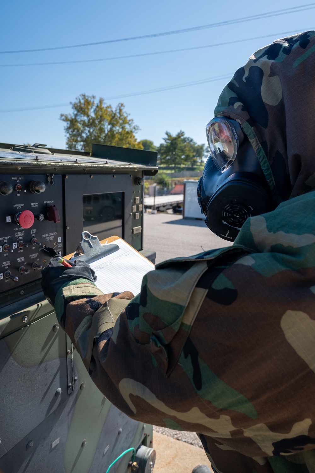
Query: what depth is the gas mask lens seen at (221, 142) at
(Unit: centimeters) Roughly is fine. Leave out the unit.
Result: 79
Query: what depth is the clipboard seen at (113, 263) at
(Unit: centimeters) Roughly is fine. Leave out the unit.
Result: 112
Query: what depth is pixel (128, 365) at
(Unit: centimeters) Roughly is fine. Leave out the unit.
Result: 67
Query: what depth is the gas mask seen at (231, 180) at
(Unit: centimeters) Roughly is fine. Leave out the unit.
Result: 79
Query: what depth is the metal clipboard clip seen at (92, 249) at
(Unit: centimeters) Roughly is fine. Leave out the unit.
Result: 112
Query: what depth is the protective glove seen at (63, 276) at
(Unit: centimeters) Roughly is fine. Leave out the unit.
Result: 88
